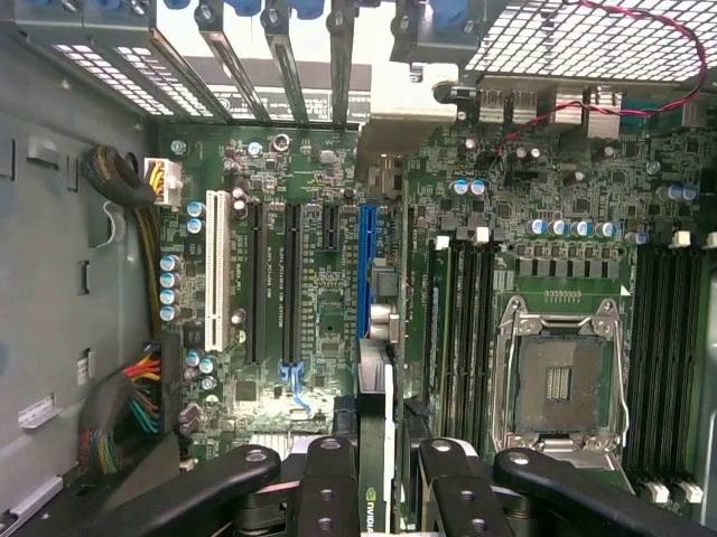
Query: With x increasing toward the image's left edge, which of the CPU socket or the gpu has the larger x?
Result: the gpu
Query: Panning a tight window horizontally from the gpu toward the CPU socket: is that a pan to the right or left?
Result: right
Query: If you moved straight from the lens to each object at the same pace, which trip, to the gpu or the CPU socket, would be slower?
Result: the CPU socket
Query: A robot reported the CPU socket as the less distant object compared with the gpu. Was that report accurate?
Result: no
